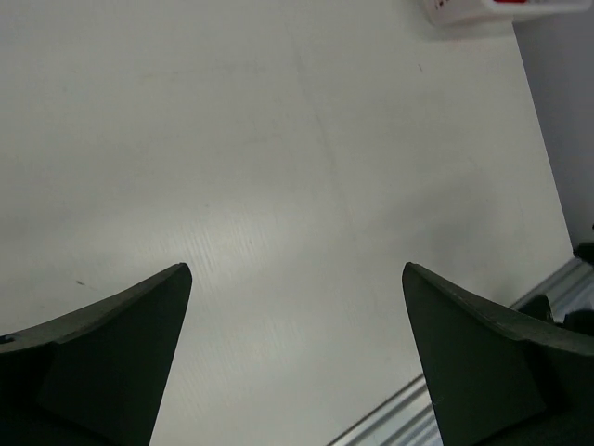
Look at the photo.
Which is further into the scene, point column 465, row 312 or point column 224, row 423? Point column 224, row 423
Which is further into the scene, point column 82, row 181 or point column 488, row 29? Point column 488, row 29
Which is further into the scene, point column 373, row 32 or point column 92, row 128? Point column 373, row 32
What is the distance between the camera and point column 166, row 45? 0.367m
